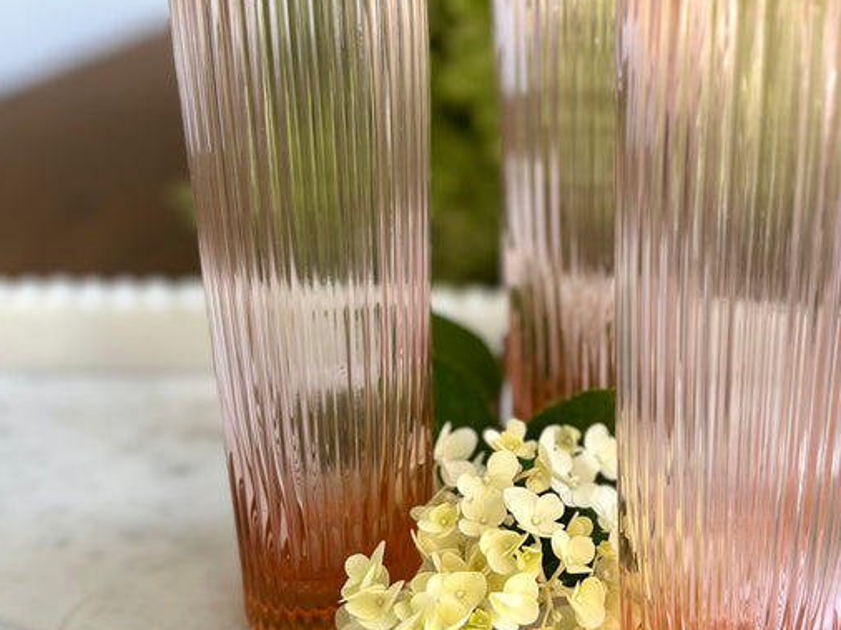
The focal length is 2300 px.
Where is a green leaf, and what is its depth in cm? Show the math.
Location: (462, 378)
Edge pixels: (447, 318), (477, 433)
Apparent size = √((477 − 447)² + (433 − 318)²) = 119 px
Actual size ≈ 2.7 cm
Distance = focal length × actual size ÷ apparent size = 2300 × 2.7 ÷ 119 = 52.2 cm
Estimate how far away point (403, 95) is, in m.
0.46
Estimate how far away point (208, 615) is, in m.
0.51
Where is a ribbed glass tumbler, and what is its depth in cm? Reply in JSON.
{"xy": [748, 315], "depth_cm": 40.6}
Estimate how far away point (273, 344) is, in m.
0.47
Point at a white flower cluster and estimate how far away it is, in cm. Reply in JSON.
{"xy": [497, 627], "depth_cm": 43.5}
